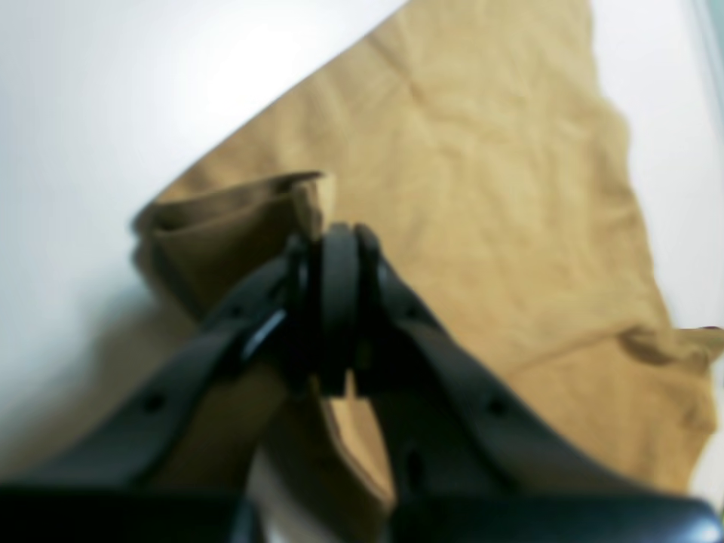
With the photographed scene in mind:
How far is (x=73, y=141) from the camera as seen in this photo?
0.354ft

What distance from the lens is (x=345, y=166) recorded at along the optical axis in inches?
6.86

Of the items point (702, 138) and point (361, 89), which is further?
point (702, 138)

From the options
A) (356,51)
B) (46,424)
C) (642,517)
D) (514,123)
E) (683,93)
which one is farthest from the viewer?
(683,93)

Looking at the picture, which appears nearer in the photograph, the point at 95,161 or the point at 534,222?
the point at 95,161

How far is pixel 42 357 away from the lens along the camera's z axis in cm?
10.5

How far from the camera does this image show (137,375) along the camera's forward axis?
0.397 feet

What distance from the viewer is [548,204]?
0.275 meters

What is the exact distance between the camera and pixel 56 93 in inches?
4.11

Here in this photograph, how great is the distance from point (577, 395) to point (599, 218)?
13.1cm

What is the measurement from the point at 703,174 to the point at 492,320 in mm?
482

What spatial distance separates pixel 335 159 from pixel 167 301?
0.290 feet

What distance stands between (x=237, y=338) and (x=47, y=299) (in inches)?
2.74

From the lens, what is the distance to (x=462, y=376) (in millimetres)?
71

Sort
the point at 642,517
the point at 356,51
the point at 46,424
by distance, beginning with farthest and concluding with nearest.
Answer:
the point at 356,51, the point at 46,424, the point at 642,517

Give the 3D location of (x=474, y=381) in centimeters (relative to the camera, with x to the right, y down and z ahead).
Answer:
(1.9, 1.8, 7.1)

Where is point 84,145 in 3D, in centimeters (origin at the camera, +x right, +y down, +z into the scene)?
(-7.9, -3.6, 11.0)

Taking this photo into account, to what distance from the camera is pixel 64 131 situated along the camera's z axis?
10.6 centimetres

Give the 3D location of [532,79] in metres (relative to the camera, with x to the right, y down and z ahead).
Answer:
(0.109, -0.124, 0.276)

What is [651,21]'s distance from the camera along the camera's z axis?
1.371 ft

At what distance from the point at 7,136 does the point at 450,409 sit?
124 millimetres

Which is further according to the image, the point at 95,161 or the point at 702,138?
the point at 702,138

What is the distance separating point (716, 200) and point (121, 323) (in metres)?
0.718
